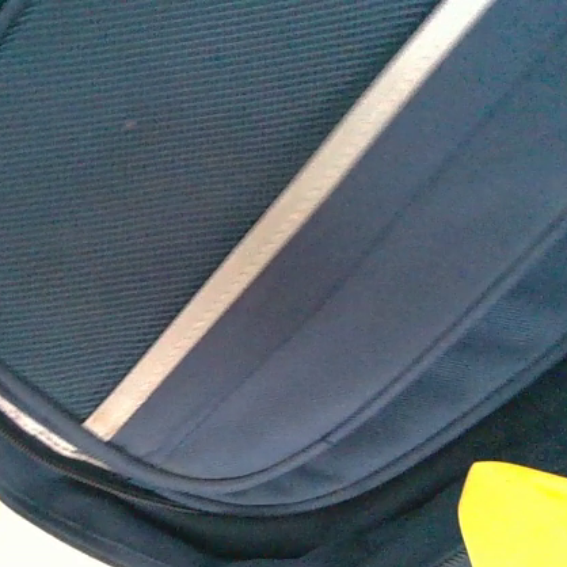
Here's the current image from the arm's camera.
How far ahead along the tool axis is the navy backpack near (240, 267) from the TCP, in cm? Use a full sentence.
Ignoring sideways offset, the navy backpack near (240, 267) is ahead of the fingertips along the tool axis by 7.8cm.
